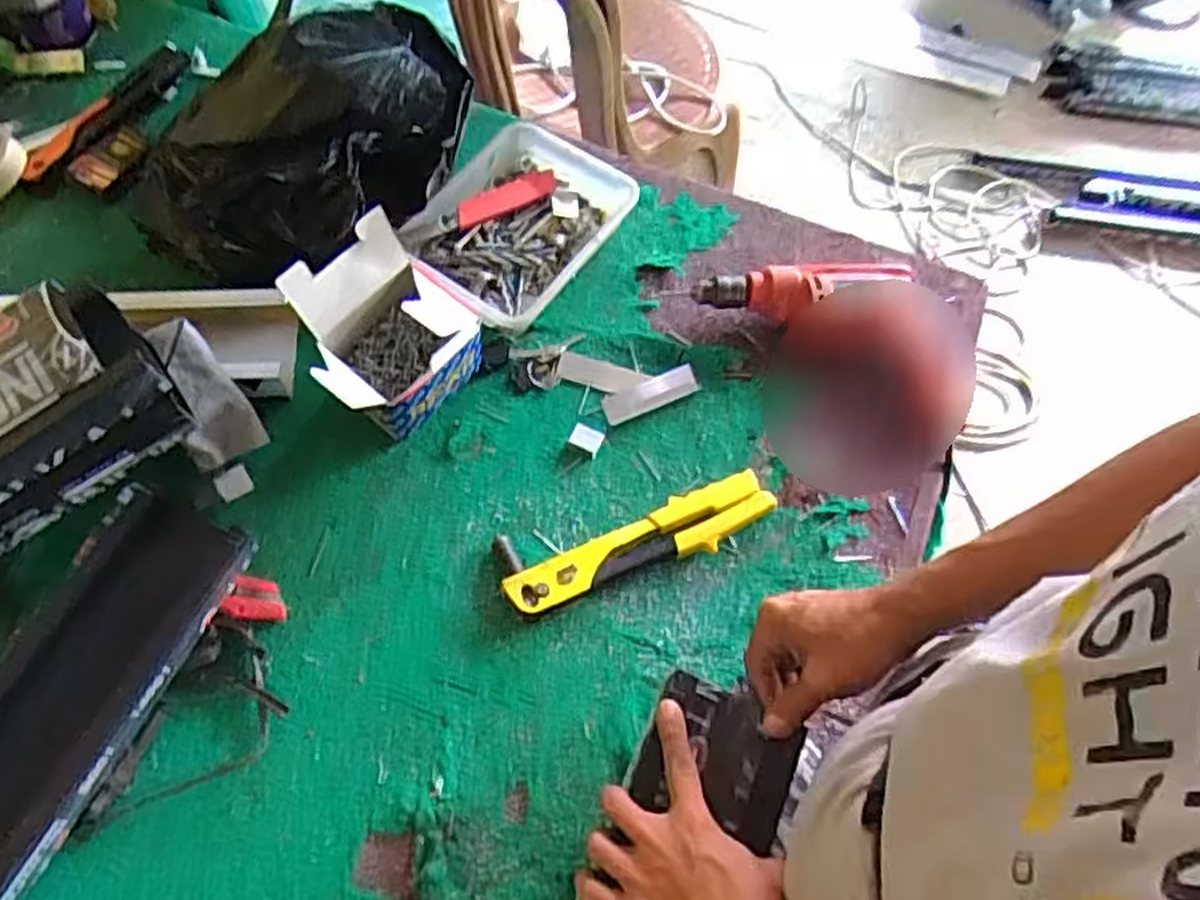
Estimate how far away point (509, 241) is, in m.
0.795
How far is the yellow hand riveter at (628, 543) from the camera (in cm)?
70.3
